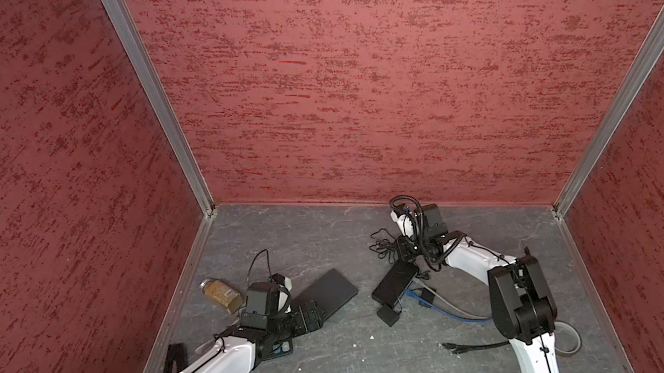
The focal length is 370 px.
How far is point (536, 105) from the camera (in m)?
0.993
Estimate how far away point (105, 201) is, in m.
0.790
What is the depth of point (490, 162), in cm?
114.0
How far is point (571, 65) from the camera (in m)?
0.913
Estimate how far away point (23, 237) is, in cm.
60.1
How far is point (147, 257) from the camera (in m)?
0.953
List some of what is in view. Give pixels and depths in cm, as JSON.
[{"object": "black calculator", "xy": [282, 345], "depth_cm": 90.7}, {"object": "glass jar with brown contents", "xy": [227, 297], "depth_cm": 95.7}]
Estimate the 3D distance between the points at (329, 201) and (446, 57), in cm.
58.7
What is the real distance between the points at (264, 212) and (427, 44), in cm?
70.6
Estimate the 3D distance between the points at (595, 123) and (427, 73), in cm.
51.8
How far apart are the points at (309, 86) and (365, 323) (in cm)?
62.8
